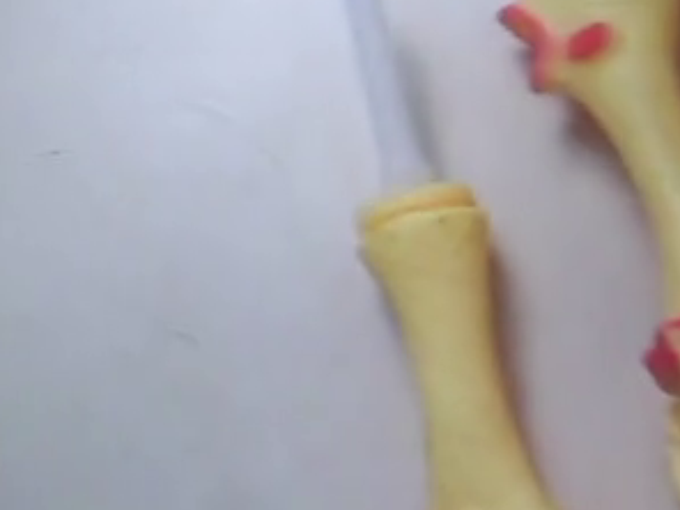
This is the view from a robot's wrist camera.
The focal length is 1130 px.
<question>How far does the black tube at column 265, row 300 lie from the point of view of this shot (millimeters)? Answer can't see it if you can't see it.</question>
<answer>can't see it</answer>
